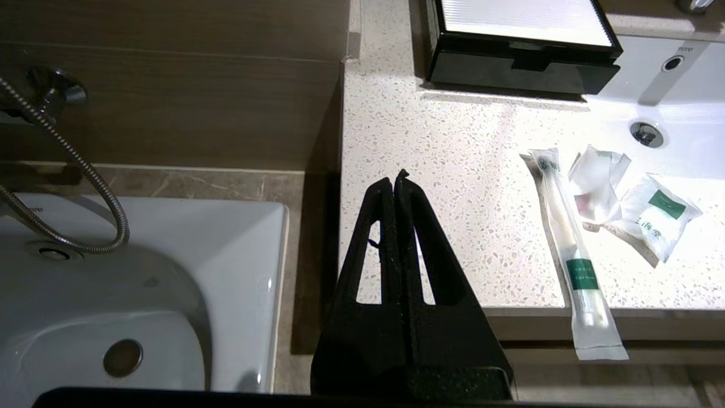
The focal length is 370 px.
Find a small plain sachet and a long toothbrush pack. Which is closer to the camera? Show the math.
Small plain sachet: pixel (596, 181), depth ≈ 38.1 cm
Long toothbrush pack: pixel (571, 249), depth ≈ 34.3 cm
Comparison: 34.3 < 38.1
Closer to the camera: long toothbrush pack
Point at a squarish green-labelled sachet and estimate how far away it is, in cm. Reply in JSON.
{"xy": [654, 216], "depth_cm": 36.0}
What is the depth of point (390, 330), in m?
0.076
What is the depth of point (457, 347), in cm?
7.3
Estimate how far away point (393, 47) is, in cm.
48.2
